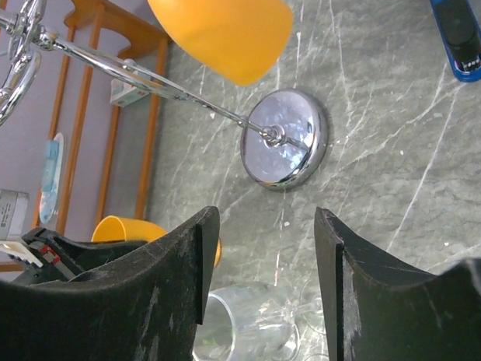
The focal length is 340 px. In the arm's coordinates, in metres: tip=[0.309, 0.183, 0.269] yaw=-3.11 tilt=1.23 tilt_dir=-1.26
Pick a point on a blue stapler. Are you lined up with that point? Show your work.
Blue stapler: pixel (466, 47)
Where the gripper would land if it went straight down: (430, 242)
Gap right in the image ~ 0.065 m
Gap up in the image ~ 0.171 m
Image right, in the arm's axes = (cos(yaw), sin(yaw)) = (cos(-3.11), sin(-3.11)) = (-1.000, -0.032)
Image up, in the arm's axes = (-sin(yaw), cos(yaw)) = (0.032, -1.000)
Move = gap right * image right + gap up * image up = 0.065 * (-1.000, -0.032) + 0.171 * (0.032, -1.000) = (-0.060, -0.173) m
New position = tip + move = (0.309, 0.183) + (-0.060, -0.173) = (0.249, 0.010) m
Length of the move = sqrt((-0.060)**2 + (-0.173)**2) = 0.183 m
Lined up (within 0.02 m)? 0.183 >= 0.02, so no
